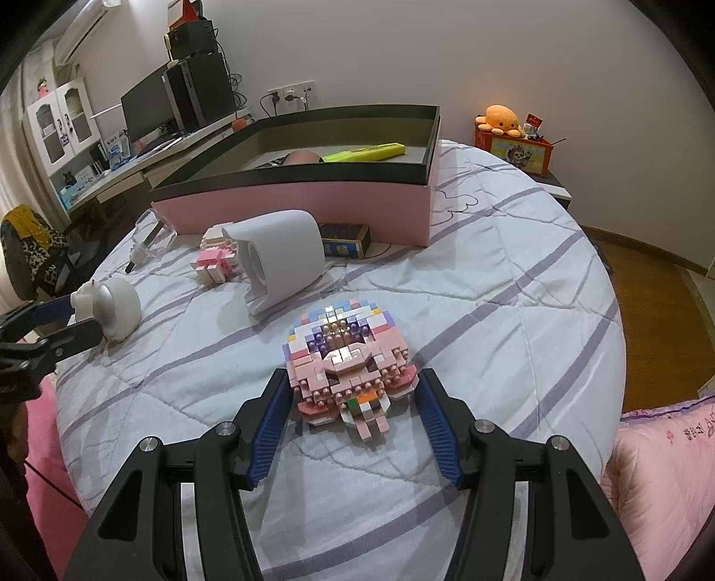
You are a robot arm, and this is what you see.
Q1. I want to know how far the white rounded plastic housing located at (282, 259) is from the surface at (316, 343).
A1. 2.3 inches.

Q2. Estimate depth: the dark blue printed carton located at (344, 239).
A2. 6.8 inches.

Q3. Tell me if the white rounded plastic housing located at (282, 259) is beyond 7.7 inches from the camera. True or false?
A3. False.

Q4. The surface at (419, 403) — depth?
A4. 4.1 inches.

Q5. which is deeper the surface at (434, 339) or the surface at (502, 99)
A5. The surface at (502, 99).

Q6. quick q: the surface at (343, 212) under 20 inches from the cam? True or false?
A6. True.

